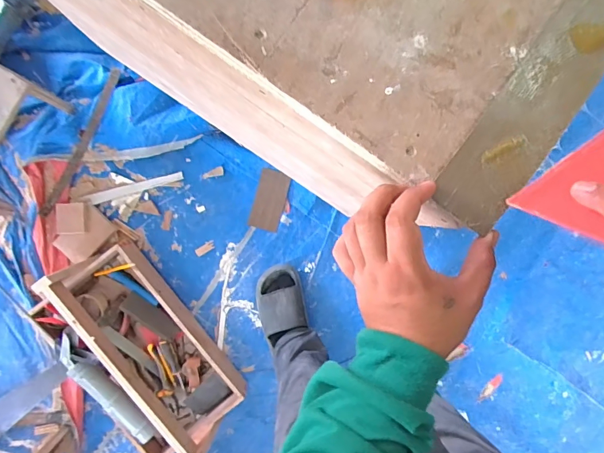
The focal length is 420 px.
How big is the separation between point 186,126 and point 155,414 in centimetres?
64.6

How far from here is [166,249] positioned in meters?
1.06

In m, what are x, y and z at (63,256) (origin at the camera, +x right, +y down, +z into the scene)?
(-0.598, 0.074, 1.050)

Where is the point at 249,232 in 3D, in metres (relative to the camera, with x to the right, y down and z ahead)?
(-0.136, 0.015, 1.075)

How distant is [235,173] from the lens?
1060 millimetres

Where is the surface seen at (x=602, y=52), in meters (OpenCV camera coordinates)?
(0.237, -0.137, 0.330)

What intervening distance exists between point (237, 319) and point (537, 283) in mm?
796

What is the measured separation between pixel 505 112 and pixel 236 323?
887mm

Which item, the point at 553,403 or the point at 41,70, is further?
the point at 553,403

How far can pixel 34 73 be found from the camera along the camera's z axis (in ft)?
3.33

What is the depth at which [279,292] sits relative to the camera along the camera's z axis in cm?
102.8

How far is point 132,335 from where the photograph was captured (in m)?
1.03

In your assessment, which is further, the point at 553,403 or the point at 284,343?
the point at 553,403

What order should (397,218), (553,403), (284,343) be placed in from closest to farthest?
(397,218) → (284,343) → (553,403)

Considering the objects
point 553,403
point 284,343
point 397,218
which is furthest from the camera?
point 553,403

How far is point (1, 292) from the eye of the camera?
3.221 ft

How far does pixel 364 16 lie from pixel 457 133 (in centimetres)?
11.4

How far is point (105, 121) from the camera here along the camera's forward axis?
1.01 meters

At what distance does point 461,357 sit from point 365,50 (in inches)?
40.81

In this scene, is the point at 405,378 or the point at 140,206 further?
the point at 140,206

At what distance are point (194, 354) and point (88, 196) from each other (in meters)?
0.46

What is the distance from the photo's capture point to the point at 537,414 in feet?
3.70

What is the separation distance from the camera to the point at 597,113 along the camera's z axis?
1167mm
